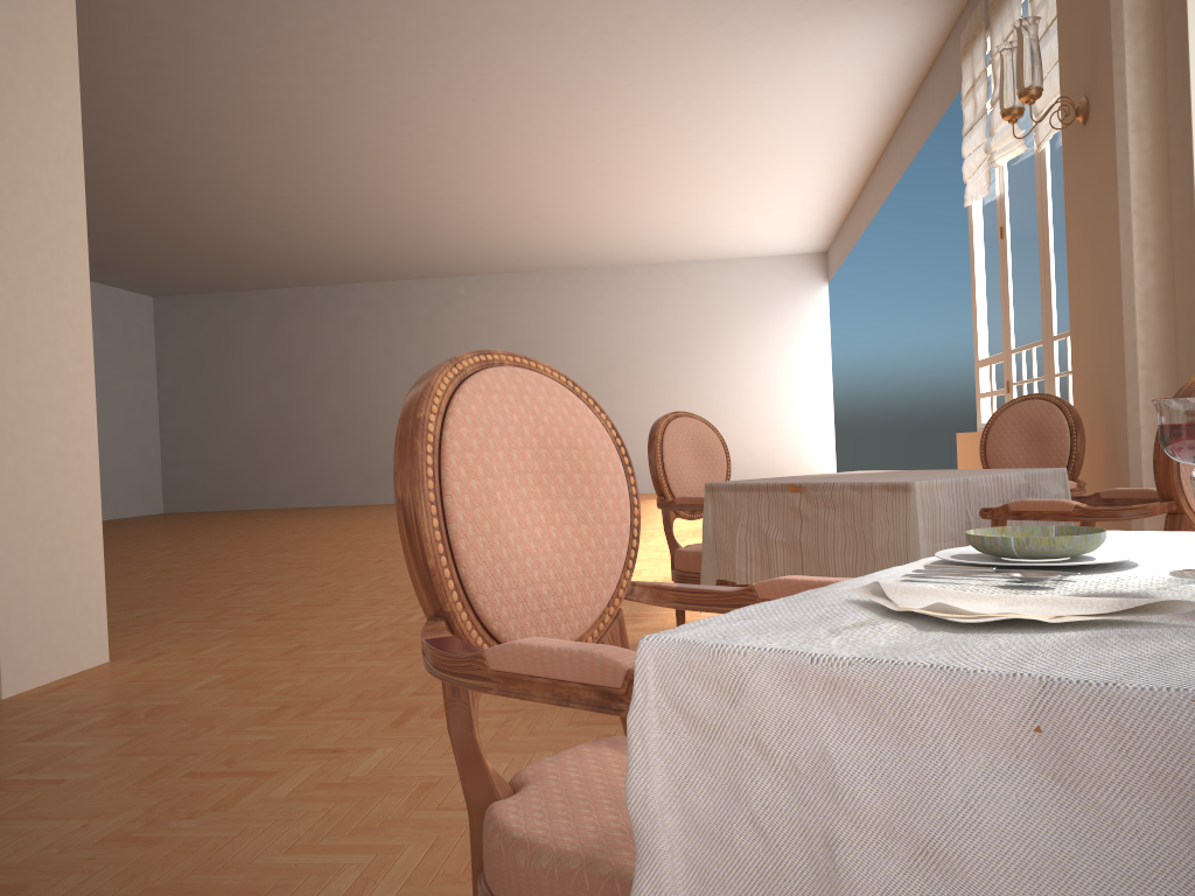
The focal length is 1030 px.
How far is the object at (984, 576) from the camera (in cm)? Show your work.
Edge pixels: (911, 572), (1061, 580)
Real span: about 11.8 cm
Span in pixels = sqrt((1061 - 911)^2 + (580 - 572)^2) = 150 px
Depth = focal length * real span / span in pixels = 1030 * 11.8 / 150 = 81.0 cm
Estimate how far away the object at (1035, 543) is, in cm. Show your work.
Edge pixels: (966, 538), (1105, 538)
Real span: about 12.4 cm
Span in pixels = 1105 - 966 = 139 px
Depth = focal length * real span / span in pixels = 1030 * 12.4 / 139 = 91.9 cm
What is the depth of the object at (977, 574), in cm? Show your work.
Edge pixels: (912, 571), (1069, 577)
Real span: about 12.7 cm
Span in pixels = sqrt((1069 - 912)^2 + (577 - 571)^2) = 157 px
Depth = focal length * real span / span in pixels = 1030 * 12.7 / 157 = 83.3 cm
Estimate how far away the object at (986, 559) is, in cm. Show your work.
Edge pixels: (935, 556), (1130, 555)
Real span: about 17.4 cm
Span in pixels = sqrt((1130 - 935)^2 + (556 - 555)^2) = 195 px
Depth = focal length * real span / span in pixels = 1030 * 17.4 / 195 = 91.9 cm
